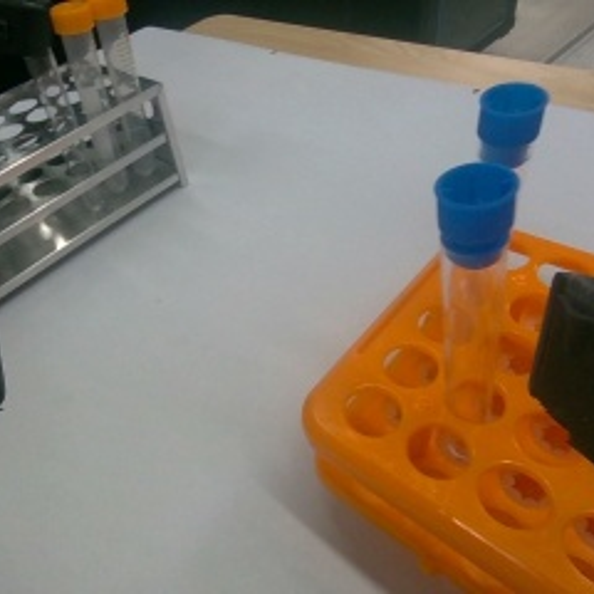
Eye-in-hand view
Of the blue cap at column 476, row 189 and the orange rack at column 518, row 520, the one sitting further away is the orange rack.
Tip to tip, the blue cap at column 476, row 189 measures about 0.9 in.
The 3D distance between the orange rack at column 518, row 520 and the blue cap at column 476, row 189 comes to 3.5 in.
